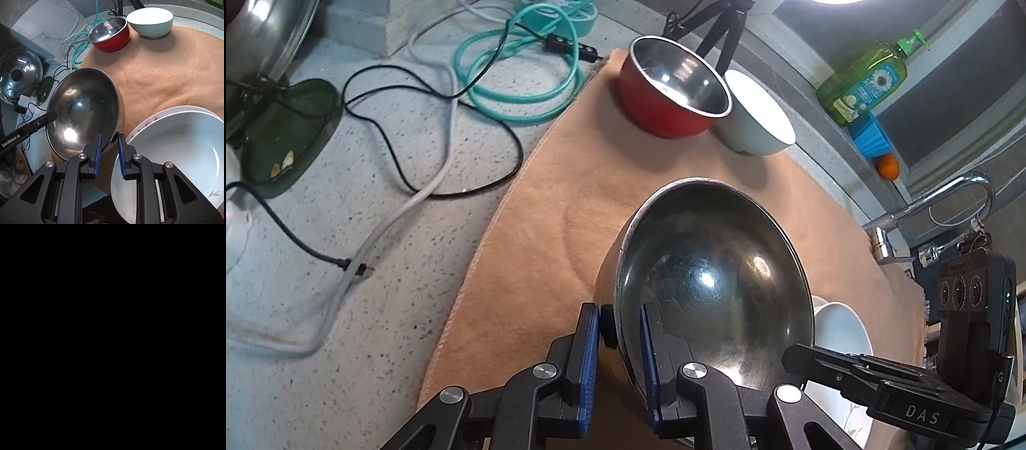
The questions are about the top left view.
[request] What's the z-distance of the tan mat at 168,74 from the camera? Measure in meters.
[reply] It's roughly 0.164 meters from the lens.
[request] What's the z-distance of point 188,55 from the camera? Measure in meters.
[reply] It's roughly 0.148 meters from the lens.
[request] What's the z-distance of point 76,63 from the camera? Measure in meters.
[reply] It's roughly 0.358 meters from the lens.
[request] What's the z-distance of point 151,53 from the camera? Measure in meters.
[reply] It's roughly 0.189 meters from the lens.
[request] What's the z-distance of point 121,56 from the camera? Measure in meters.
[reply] It's roughly 0.224 meters from the lens.
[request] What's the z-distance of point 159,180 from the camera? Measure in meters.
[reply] It's roughly 0.065 meters from the lens.
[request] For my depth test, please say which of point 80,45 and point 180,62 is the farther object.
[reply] Probably point 80,45.
